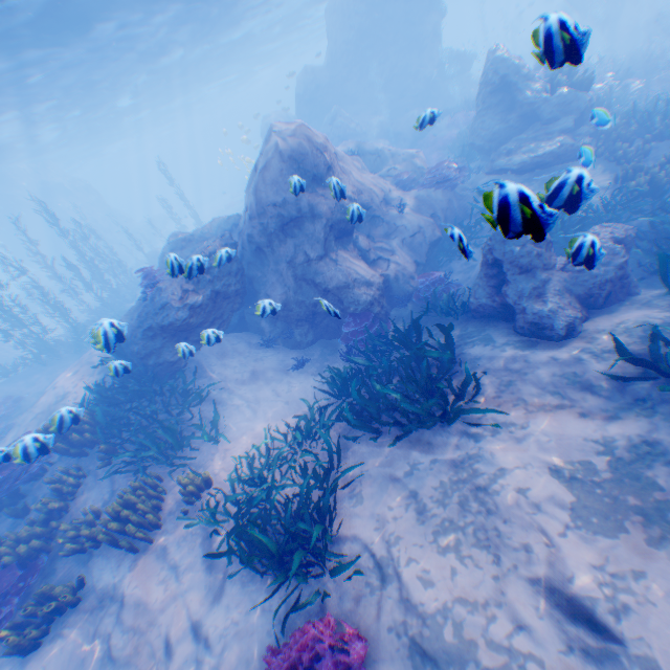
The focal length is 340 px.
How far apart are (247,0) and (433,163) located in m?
16.5

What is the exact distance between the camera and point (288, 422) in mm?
8656

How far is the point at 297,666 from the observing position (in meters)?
4.17

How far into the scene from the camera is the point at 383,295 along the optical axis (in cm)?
992

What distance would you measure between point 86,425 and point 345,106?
100ft

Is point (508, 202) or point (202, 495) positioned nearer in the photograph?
point (508, 202)

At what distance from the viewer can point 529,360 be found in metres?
6.48

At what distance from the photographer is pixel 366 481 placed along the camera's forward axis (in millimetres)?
6172

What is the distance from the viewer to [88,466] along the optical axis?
859 cm

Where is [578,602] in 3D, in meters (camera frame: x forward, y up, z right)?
(3.58, -2.86, 2.60)

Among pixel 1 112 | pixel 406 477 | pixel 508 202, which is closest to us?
pixel 508 202

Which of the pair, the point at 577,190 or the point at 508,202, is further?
the point at 577,190

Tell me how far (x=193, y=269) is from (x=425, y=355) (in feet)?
16.5

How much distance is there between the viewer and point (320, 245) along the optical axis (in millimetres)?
9508

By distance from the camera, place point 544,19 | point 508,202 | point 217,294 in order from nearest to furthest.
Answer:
point 508,202
point 544,19
point 217,294

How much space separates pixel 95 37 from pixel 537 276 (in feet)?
78.8

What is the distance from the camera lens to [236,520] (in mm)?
5938

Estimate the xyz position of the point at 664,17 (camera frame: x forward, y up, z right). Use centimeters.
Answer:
(2278, 2161, 2239)

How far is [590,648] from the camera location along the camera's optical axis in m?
3.29

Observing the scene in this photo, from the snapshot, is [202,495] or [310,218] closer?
[202,495]

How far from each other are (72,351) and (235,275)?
16015mm

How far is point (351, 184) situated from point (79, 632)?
41.0 ft

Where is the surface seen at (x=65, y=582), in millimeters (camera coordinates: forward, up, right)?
(6785, -5015, -5460)
